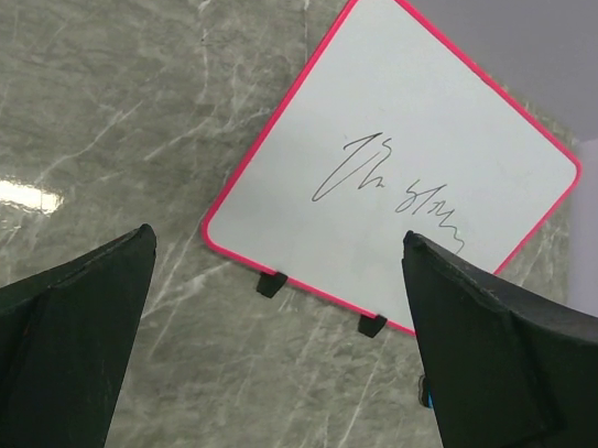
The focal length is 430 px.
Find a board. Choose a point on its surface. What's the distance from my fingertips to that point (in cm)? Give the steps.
Where the fingertips would meet: at (277, 240), depth ≈ 14.9 cm
Board: at (392, 137), depth ≈ 40.7 cm
Forward = object depth − fingertip depth = 40.7 − 14.9 = 25.8 cm
Right of the fingertips ≈ 9.8 cm
Down from the fingertips ≈ -6.7 cm
Distance = √(forward² + right² + down²) = √(25.8² + 9.8² + (-6.7)²) = 28.4 cm
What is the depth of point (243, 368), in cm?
44.1
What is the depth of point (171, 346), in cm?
40.5
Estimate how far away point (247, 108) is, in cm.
47.8
